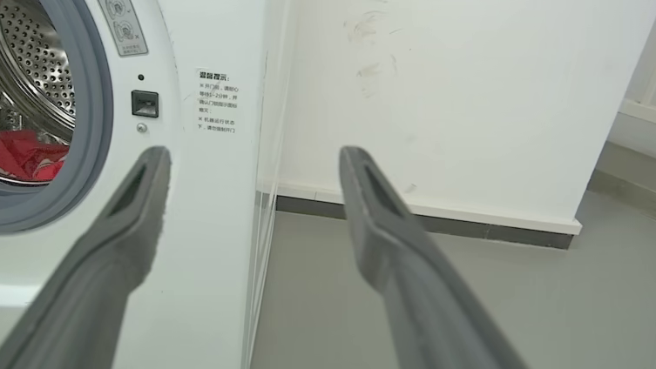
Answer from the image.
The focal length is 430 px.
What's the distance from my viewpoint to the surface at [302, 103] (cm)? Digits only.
95.3
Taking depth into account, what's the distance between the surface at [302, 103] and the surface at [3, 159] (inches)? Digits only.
23.4
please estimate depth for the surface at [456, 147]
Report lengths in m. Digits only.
0.991
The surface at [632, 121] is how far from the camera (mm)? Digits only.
1459
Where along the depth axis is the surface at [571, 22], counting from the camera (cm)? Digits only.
86.4
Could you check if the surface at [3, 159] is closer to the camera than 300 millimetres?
no
